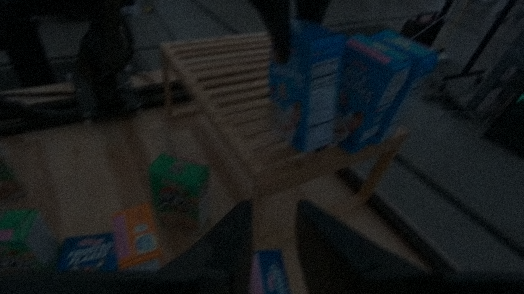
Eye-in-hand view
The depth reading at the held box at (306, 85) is 11.5 inches.
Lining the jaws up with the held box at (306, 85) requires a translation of 1.9 inches right and 1.1 inches up.
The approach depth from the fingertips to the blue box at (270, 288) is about 4.9 inches.
